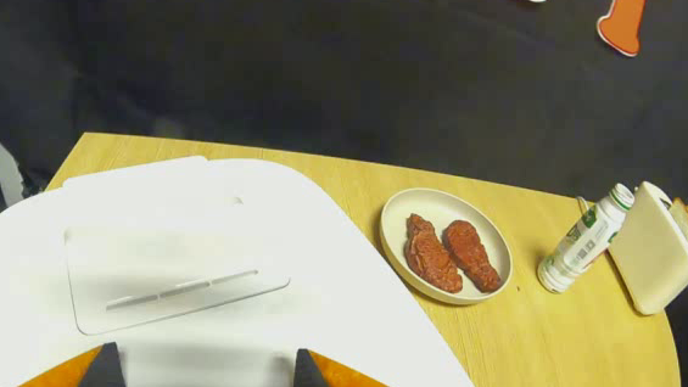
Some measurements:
Q1. Need the farther of the surface at (x=156, y=5) and the surface at (x=82, y=115) from the camera.
(a) the surface at (x=82, y=115) (b) the surface at (x=156, y=5)
A1. a

Q2. Distance of the surface at (x=295, y=6) from the lens?
(a) 52.8 cm (b) 113.4 cm
A2. a

Q3. Compare the depth of the surface at (x=525, y=296) and the surface at (x=536, y=247). Which is farther?
(a) the surface at (x=525, y=296) (b) the surface at (x=536, y=247)
A3. b

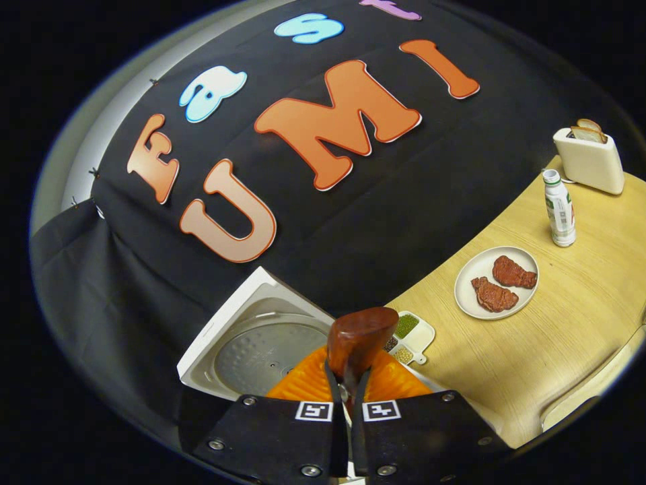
Q4. Need the farther of the spoon at (x=358, y=340) and the small grain tray at (x=412, y=335) from the camera.
(a) the small grain tray (b) the spoon
A4. a

Q5. Distance of the surface at (x=298, y=382) from the lens?
(a) 8.3 cm (b) 3.8 cm (c) 1.7 cm (d) 0.8 cm
A5. a

